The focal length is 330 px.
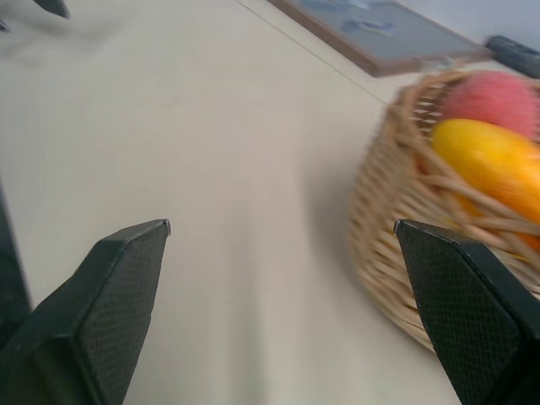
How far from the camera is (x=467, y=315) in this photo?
0.224 feet

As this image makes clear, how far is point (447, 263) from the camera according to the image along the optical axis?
76 mm

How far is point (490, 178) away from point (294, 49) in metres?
0.396

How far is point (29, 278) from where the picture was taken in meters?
0.195

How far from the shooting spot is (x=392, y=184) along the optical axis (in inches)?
6.77

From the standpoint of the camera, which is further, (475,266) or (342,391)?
(342,391)

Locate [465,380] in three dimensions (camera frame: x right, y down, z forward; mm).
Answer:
(42, 37, 69)

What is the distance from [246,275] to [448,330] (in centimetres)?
15.3

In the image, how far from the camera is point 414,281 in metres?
0.092

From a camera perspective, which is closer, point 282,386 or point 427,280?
point 427,280

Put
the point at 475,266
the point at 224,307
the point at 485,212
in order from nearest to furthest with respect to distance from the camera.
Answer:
the point at 475,266 < the point at 485,212 < the point at 224,307

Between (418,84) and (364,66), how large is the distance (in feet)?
0.921

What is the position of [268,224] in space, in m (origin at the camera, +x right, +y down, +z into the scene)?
(0.002, 0.017, 0.248)

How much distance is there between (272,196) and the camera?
10.58 inches

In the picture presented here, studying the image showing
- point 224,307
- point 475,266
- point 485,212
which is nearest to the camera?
point 475,266

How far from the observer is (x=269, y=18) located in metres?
0.549

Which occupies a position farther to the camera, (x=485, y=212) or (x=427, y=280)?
(x=485, y=212)

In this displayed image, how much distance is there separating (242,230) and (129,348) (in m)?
0.171

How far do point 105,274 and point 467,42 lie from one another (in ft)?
2.583

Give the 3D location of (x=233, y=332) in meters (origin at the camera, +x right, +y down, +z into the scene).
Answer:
(-0.019, 0.074, 0.190)

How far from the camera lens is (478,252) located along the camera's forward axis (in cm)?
7.1

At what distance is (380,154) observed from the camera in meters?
0.186

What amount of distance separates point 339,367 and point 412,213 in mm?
95
